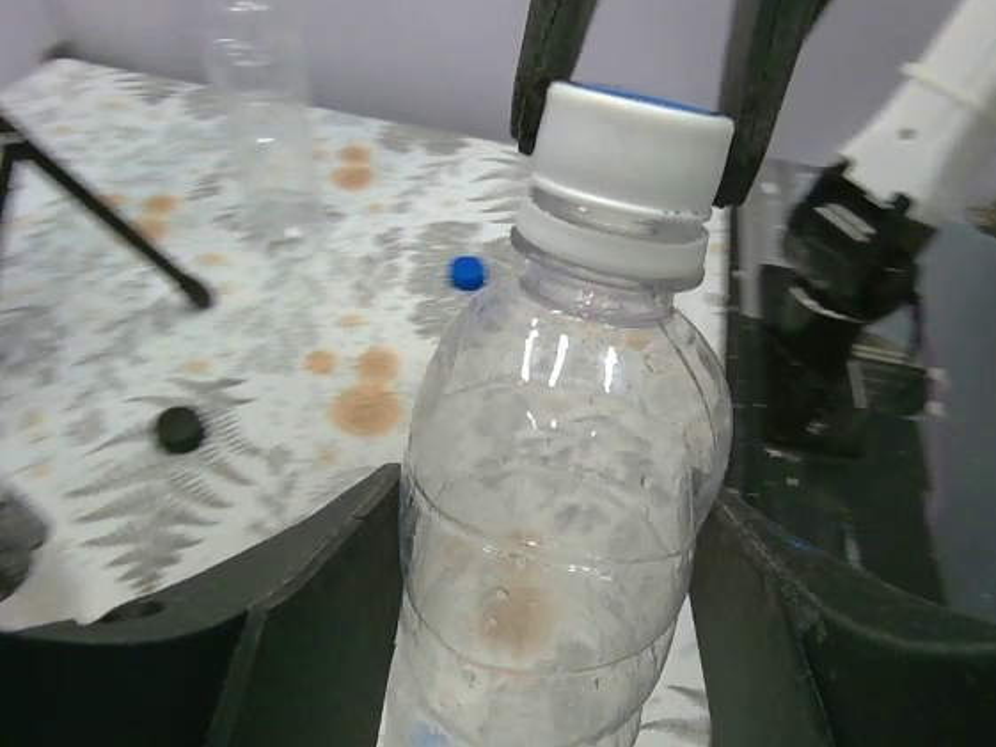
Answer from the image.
In a horizontally flipped copy of this photo, is the small blue cap near column 467, row 270 to the left or right of the white bottle cap near column 622, row 155?
right
Scanning sideways across the image, starting from which edge, right or left, would the black cap near column 180, row 428 turn up sooner?
left
Counting items across the picture from one side, which side, right or left, should you count from for the white bottle cap near column 622, row 155 to be counted after the black cap near column 180, row 428?
left
In a depth image where larger numbers mean farther from the camera, which would have the larger value, the white bottle cap near column 622, row 155 or the black cap near column 180, row 428?
the black cap
Suppose a depth sensor's output is colored so far things are bright and near things are dark. Which of the black cap near column 180, row 428 or the white bottle cap near column 622, row 155 shows up darker?
the white bottle cap
